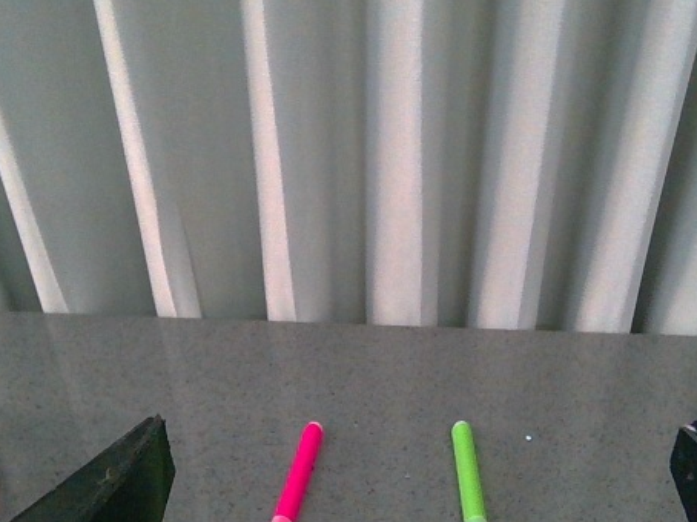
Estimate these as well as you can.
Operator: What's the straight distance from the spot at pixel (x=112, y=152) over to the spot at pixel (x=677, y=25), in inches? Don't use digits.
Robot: Twenty-one inches
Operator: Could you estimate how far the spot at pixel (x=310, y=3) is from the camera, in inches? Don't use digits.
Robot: Twenty-one inches
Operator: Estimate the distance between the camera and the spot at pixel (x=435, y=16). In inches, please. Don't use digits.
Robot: Twenty inches
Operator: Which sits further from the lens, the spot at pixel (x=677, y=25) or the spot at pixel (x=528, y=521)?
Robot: The spot at pixel (x=677, y=25)
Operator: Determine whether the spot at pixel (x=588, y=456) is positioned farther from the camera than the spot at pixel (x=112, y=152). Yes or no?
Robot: No
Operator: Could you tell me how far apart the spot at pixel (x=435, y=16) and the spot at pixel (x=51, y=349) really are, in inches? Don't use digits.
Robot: Nineteen inches
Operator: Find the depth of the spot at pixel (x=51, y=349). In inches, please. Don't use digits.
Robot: Twenty-four inches
